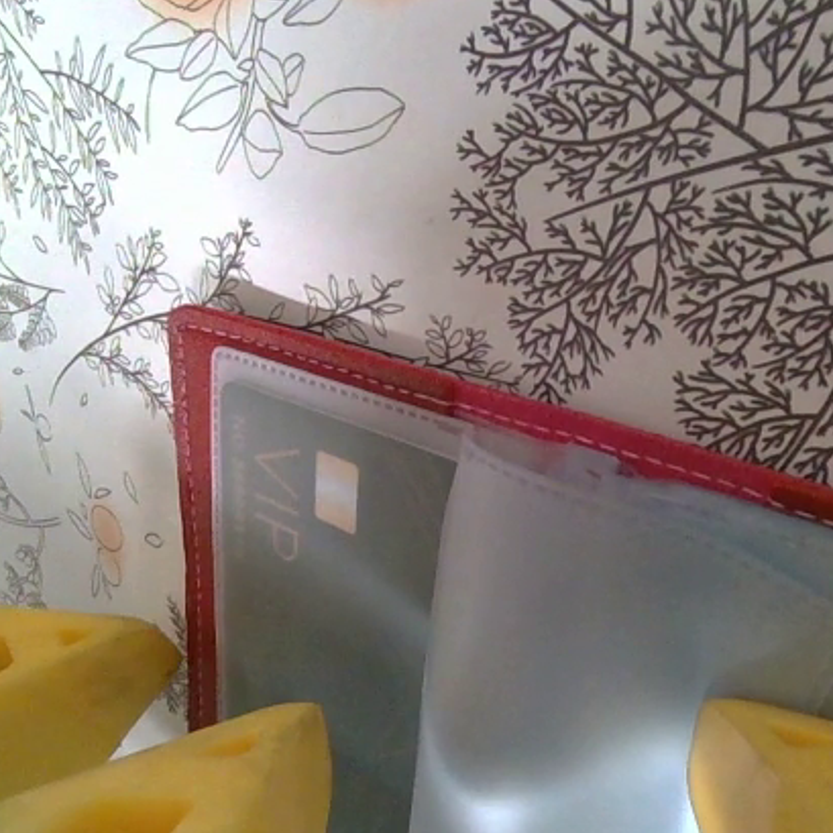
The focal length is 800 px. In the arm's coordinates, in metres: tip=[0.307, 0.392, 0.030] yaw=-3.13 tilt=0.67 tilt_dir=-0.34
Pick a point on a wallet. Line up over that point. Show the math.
Wallet: pixel (510, 587)
Spot straight below the gripper: (558, 703)
Offset right in the image ≈ -0.006 m
Offset up in the image ≈ 0.015 m
Image right, in the arm's axes = (cos(yaw), sin(yaw)) = (cos(-3.13), sin(-3.13)) = (-1.000, -0.012)
Image up, in the arm's axes = (-sin(yaw), cos(yaw)) = (0.012, -1.000)
Move = offset right × image right + offset up × image up = -0.006 × (-1.000, -0.012) + 0.015 × (0.012, -1.000) = (0.006, -0.015) m
Target = tip + move = (0.307, 0.392) + (0.006, -0.015) = (0.313, 0.377) m
Length of the move = √(0.006² + (-0.015)²) = 0.016 m
Lined up before moving (within 0.02 m)? 0.016 < 0.02, so yes
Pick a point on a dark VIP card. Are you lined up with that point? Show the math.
Dark VIP card: pixel (328, 504)
Spot straight below the gripper: (558, 703)
Offset right in the image ≈ -0.040 m
Offset up in the image ≈ 0.019 m
Image right, in the arm's axes = (cos(yaw), sin(yaw)) = (cos(-3.13), sin(-3.13)) = (-1.000, -0.012)
Image up, in the arm's axes = (-sin(yaw), cos(yaw)) = (0.012, -1.000)
Move = offset right × image right + offset up × image up = -0.040 × (-1.000, -0.012) + 0.019 × (0.012, -1.000) = (0.040, -0.019) m
Target = tip + move = (0.307, 0.392) + (0.040, -0.019) = (0.347, 0.373) m
Length of the move = √(0.040² + (-0.019)²) = 0.044 m
Lined up (within 0.02 m)? 0.044 ≥ 0.02, so no
